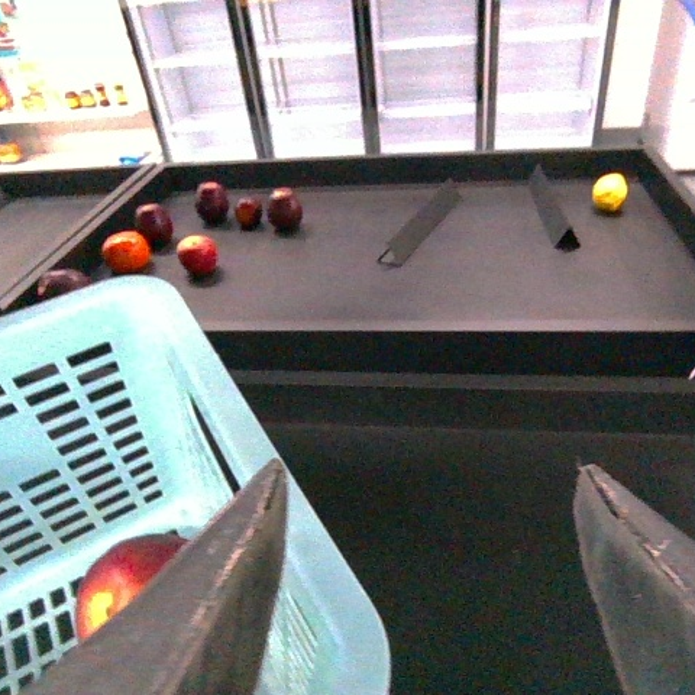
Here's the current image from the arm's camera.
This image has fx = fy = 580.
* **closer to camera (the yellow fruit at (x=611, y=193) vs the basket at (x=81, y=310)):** basket
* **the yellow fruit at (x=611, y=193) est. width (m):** 0.069
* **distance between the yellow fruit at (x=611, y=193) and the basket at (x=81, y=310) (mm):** 1071
